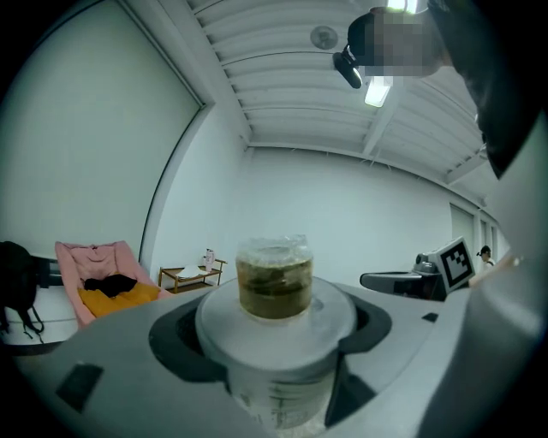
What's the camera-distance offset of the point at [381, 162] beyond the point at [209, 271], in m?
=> 0.30 m.
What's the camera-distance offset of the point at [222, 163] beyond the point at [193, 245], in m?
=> 0.28 m.
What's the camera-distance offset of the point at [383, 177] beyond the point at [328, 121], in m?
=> 0.24 m.
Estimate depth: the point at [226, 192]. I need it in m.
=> 1.95 m.
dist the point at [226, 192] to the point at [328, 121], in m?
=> 1.90 m.
